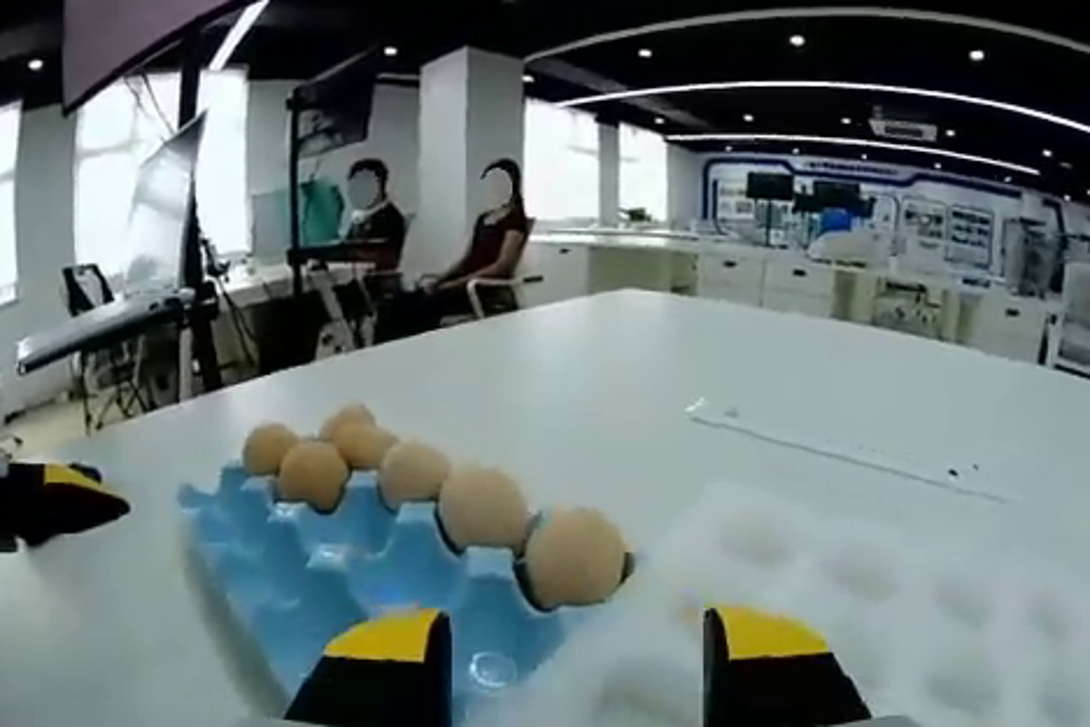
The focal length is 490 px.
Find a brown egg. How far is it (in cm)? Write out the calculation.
Location: (483, 506)
Endpoints: (438, 504), (526, 511)
Size in pixels = √((526 - 438)² + (511 - 504)²) = 88 px
Physical size ≈ 4.1 cm
Distance = focal length · physical size / size in pixels = 490 · 4.1 / 88 = 22.8 cm
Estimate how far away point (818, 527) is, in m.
0.211
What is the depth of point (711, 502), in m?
0.236
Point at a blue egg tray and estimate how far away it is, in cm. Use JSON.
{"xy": [301, 574], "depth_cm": 17.4}
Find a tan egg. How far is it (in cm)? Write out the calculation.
Location: (576, 551)
Endpoints: (525, 560), (627, 553)
Size in pixels = √((627 - 525)² + (560 - 553)²) = 102 px
Physical size ≈ 4.2 cm
Distance = focal length · physical size / size in pixels = 490 · 4.2 / 102 = 20.2 cm
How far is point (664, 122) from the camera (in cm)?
599.9
